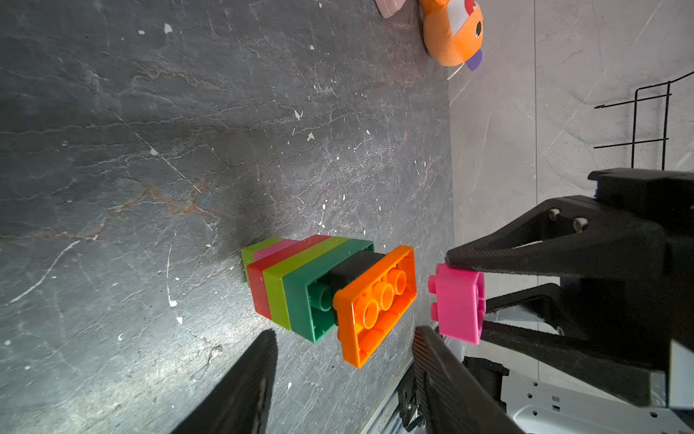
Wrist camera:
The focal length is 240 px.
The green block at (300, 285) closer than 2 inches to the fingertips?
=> yes
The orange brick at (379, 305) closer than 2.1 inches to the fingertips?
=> yes
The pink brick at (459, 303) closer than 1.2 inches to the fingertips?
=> no
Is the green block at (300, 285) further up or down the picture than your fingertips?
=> up
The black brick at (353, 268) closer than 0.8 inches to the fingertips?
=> no
